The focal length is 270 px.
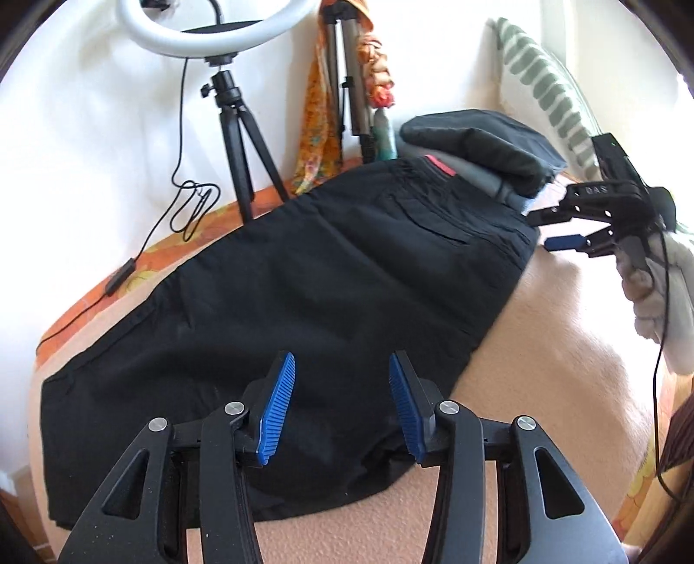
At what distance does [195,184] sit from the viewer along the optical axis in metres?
0.28

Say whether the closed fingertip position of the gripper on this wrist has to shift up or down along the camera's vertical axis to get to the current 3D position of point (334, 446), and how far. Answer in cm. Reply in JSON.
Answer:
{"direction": "down", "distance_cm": 6.1}

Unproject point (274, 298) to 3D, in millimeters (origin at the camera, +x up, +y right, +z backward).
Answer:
(-10, -60, -233)

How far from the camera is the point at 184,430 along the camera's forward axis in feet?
0.22

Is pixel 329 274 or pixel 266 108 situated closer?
pixel 329 274

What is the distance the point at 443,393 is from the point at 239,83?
1.441 ft

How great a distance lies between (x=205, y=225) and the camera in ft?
1.17

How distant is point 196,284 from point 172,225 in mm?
193

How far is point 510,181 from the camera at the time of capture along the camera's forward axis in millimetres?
307

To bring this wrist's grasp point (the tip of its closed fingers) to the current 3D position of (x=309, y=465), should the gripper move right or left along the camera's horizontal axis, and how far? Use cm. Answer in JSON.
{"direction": "left", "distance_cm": 1.9}

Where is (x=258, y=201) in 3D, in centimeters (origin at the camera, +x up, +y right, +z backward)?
(13.2, -13.0, -38.3)

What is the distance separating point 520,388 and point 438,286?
111mm

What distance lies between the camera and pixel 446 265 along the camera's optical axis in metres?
0.23

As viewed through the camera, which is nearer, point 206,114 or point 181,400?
point 181,400

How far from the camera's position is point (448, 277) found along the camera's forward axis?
224mm

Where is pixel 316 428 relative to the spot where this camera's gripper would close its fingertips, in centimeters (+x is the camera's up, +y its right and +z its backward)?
(-5.6, -1.6, -2.3)

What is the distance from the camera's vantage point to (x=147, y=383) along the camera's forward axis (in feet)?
0.58

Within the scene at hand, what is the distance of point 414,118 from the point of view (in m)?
0.42

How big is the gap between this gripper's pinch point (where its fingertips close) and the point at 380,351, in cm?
6.6

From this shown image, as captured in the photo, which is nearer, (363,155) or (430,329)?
(430,329)

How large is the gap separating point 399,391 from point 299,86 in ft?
1.43

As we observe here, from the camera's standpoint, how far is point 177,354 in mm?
196

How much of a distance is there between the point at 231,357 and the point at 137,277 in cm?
23.2

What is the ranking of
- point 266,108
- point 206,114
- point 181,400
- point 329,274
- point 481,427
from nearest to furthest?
point 481,427 → point 181,400 → point 329,274 → point 206,114 → point 266,108

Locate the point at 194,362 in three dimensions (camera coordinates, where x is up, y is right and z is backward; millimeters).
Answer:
(-63, -123, -191)

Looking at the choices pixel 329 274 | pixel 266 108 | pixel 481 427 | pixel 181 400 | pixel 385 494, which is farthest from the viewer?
pixel 266 108

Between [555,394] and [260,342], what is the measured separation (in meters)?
0.24
